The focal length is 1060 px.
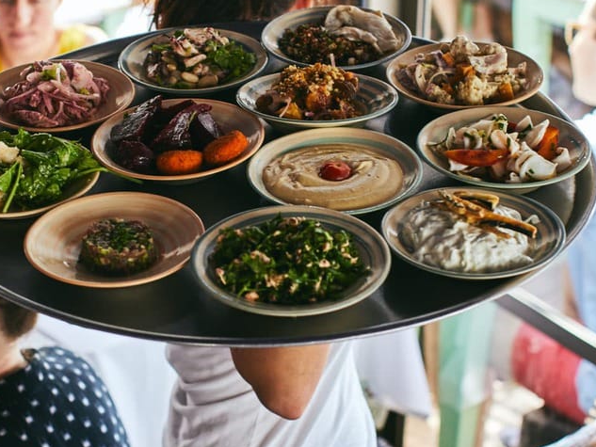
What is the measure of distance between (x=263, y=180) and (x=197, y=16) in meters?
0.47

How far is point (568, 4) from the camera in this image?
280cm

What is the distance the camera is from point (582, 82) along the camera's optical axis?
2844mm

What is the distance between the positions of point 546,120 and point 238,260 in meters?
0.42

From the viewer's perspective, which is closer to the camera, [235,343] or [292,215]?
[235,343]

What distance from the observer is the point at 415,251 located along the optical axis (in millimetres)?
1010

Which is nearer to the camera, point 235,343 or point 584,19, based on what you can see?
point 235,343

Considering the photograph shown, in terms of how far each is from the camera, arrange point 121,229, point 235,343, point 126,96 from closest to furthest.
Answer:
point 235,343 < point 121,229 < point 126,96

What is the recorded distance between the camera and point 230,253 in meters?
0.99

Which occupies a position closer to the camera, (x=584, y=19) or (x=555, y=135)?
(x=555, y=135)

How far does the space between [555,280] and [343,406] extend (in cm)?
153

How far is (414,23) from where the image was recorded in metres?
3.10

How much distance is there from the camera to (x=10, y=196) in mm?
1044

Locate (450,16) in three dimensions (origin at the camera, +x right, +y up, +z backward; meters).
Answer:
(0.43, 0.59, -3.04)

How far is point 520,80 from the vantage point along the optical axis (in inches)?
50.5

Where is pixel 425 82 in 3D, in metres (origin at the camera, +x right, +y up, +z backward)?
(0.15, 0.17, -1.26)

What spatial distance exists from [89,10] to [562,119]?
3.78 metres

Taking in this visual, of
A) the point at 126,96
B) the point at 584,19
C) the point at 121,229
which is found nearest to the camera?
the point at 121,229

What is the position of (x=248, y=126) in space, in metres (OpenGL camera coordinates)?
(-0.06, 0.11, -1.17)

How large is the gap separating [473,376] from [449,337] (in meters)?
0.14

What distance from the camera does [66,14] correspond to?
4.64m

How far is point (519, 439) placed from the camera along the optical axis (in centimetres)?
320

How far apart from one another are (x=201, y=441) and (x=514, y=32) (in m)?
1.74
